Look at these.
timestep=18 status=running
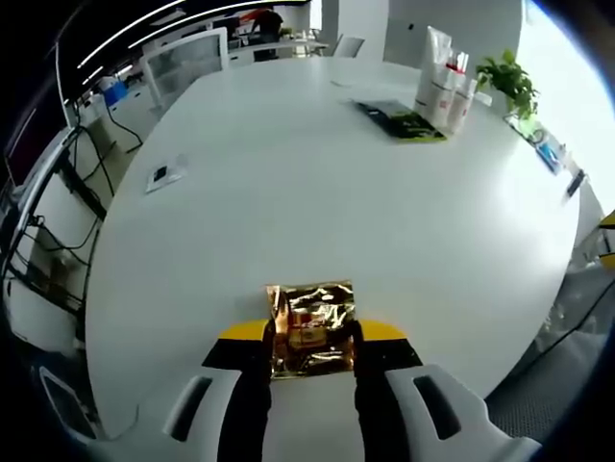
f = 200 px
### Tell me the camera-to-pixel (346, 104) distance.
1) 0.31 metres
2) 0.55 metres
1

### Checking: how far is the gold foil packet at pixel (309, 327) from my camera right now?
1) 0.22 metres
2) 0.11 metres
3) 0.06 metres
2

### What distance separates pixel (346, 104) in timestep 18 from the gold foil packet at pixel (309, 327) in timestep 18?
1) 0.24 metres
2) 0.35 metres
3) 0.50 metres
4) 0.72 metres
2

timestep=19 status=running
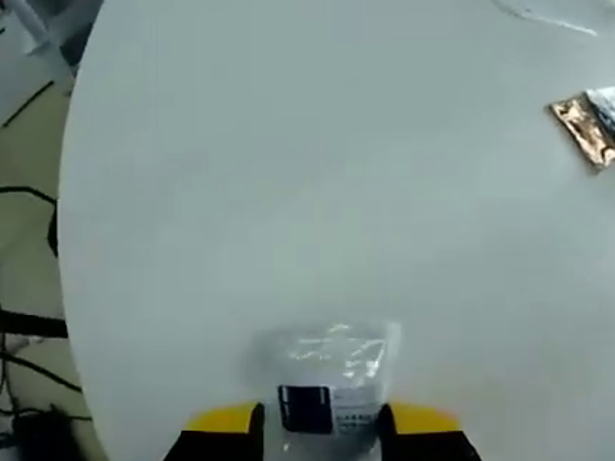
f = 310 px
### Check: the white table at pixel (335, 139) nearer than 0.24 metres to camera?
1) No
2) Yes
2

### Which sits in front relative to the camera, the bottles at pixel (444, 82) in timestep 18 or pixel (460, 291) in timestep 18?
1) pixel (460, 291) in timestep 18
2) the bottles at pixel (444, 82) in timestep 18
1

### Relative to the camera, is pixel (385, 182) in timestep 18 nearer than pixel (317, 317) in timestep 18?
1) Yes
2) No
2

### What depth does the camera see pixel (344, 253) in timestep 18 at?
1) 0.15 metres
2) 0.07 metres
1

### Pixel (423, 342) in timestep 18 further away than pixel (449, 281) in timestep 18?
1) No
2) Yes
1

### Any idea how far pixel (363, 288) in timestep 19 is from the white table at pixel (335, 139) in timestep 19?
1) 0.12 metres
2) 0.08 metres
2

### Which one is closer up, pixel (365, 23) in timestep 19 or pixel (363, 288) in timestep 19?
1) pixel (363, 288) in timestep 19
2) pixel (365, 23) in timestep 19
1

